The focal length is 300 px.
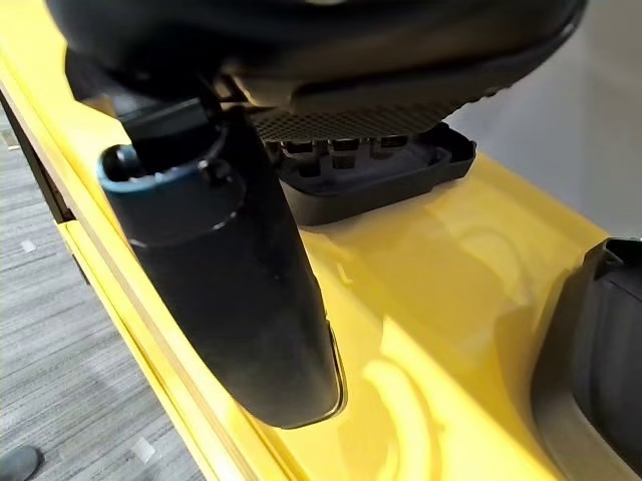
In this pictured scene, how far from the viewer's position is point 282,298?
7.3 cm

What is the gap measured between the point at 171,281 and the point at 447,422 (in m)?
0.179

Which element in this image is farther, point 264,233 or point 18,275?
point 18,275

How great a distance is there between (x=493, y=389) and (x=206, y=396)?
176mm

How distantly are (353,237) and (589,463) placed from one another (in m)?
0.194

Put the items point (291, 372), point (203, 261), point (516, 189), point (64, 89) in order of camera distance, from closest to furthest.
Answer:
1. point (203, 261)
2. point (291, 372)
3. point (64, 89)
4. point (516, 189)

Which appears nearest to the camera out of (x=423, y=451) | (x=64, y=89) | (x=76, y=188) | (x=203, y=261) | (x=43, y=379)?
(x=203, y=261)

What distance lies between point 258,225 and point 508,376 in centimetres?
21.8

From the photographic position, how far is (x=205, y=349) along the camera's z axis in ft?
0.253

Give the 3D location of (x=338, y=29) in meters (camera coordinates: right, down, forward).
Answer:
(0.003, -0.029, 0.041)

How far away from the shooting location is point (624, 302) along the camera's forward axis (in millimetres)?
268

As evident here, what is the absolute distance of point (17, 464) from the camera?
543 millimetres

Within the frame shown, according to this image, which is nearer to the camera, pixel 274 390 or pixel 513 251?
pixel 274 390

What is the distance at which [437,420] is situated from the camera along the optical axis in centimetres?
17.3

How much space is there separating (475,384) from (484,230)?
0.581 feet

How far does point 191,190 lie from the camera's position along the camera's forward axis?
5.5 cm

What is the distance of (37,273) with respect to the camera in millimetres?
813

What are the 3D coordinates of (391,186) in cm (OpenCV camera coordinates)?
(7.0, -5.8, 29.2)

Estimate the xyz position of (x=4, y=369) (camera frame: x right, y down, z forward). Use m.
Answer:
(-0.694, 0.271, 0.654)

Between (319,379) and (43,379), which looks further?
(43,379)

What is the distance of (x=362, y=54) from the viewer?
4.4cm

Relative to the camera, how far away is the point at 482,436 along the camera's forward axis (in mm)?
173

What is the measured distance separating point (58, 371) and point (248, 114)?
892 millimetres
